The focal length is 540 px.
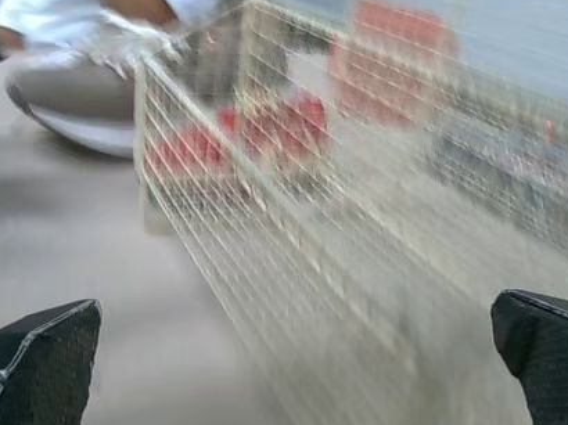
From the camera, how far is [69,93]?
1.281 ft

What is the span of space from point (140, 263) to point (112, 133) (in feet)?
0.482

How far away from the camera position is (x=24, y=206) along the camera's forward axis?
0.334 meters

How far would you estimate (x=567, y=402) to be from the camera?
0.262ft

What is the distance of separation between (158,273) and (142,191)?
0.092 meters

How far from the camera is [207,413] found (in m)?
0.215

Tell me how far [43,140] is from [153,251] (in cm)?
18.0

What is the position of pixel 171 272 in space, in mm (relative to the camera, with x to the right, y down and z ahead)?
(-63, 33, 296)

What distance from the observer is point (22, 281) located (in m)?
0.272

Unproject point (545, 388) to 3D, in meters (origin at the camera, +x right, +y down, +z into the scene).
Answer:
(0.042, 0.028, 0.087)

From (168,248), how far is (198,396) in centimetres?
11.2

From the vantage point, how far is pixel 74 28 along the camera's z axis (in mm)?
941

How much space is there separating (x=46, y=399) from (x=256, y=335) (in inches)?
7.53

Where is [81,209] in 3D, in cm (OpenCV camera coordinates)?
(-13.0, -0.2, 34.1)

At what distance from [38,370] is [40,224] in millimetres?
273

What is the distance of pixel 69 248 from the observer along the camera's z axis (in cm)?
30.2

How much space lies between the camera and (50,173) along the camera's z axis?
14.86 inches

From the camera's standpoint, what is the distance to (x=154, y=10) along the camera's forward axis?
89.2cm
